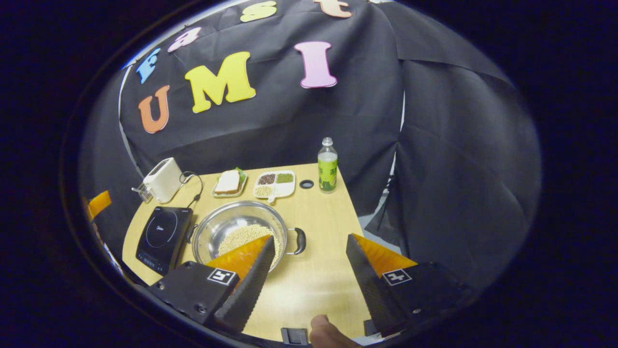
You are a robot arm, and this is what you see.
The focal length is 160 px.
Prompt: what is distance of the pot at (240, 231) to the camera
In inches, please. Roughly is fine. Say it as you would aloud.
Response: sixteen inches

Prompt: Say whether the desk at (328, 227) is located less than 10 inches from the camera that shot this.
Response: no

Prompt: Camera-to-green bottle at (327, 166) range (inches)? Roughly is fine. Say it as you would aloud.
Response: nineteen inches

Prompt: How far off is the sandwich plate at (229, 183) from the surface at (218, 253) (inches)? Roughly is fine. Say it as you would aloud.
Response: thirteen inches

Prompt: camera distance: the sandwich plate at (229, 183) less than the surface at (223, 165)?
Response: yes

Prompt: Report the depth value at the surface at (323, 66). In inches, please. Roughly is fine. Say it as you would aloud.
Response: twenty-two inches

